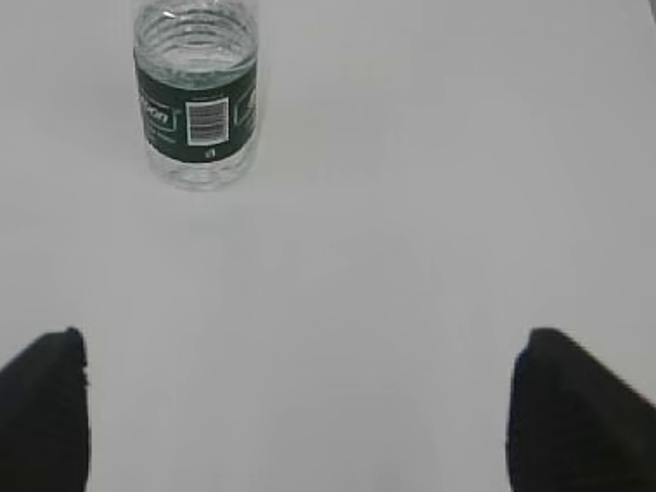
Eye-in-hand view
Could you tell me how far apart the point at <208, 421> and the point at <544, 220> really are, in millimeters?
Around 211 millimeters.

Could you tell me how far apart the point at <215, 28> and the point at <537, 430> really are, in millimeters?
Around 299 millimeters.

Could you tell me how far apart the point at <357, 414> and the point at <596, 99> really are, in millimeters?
Around 265 millimeters.

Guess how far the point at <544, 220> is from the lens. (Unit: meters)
Around 0.466 meters.

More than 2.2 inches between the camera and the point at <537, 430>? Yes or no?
Yes.

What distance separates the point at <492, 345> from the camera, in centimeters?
Around 41.6 centimeters.

